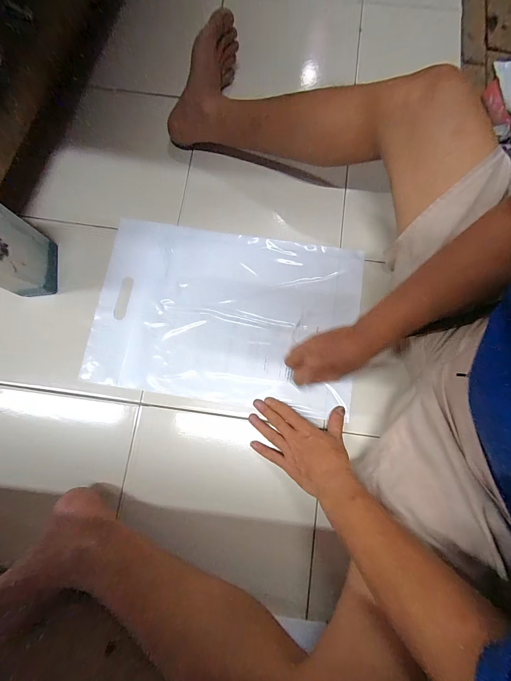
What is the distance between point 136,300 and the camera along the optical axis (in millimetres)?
505

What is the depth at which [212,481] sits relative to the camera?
0.461m

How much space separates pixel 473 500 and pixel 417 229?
328mm

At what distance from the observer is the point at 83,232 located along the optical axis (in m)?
0.542

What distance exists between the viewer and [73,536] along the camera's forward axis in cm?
38.1

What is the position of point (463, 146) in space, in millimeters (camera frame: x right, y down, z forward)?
(256, -239, 359)

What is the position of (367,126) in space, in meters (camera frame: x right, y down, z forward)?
(0.161, -0.308, 0.419)

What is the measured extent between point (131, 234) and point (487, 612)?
63.2 centimetres

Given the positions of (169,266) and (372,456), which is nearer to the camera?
(372,456)

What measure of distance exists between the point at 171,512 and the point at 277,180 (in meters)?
0.598

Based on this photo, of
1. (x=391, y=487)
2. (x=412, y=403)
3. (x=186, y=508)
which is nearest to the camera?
(x=391, y=487)

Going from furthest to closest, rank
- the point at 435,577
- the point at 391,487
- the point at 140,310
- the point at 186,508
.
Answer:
the point at 140,310
the point at 186,508
the point at 391,487
the point at 435,577

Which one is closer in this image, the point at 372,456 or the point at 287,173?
the point at 372,456

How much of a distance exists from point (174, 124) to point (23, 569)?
69.8 centimetres

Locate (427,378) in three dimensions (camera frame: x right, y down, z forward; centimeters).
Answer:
(22.6, 5.0, 38.3)

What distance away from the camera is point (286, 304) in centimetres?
50.3

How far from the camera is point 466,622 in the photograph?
0.694 ft

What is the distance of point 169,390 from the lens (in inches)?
18.90

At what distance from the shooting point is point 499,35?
0.616 m

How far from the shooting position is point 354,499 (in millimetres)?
332

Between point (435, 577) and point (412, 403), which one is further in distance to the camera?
point (412, 403)

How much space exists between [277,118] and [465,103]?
257 millimetres

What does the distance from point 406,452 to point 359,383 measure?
13.5cm
